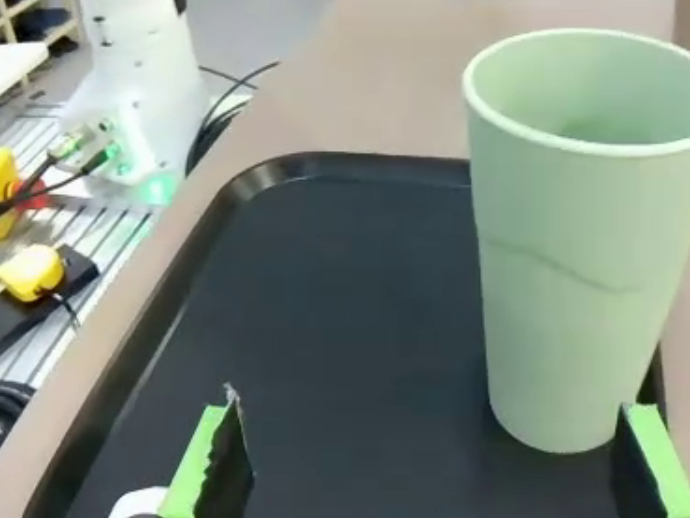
1. Measured from the camera, is pixel 172,423 farther than pixel 573,60? Yes or no?
Yes
2. How much distance separates the camera from pixel 573,64? Roughly is fine. Write numbers in words.
Twenty-three centimetres
3. I want to know how far pixel 320,186 is from the camera. Roughly is fine. Write numbers in words.
Forty-four centimetres
4. Which one is closer up, pixel 382,455 or pixel 331,288?
Pixel 382,455
5. Depth reading at pixel 75,66? Roughly is fine. Write numbers in words.
Three hundred centimetres
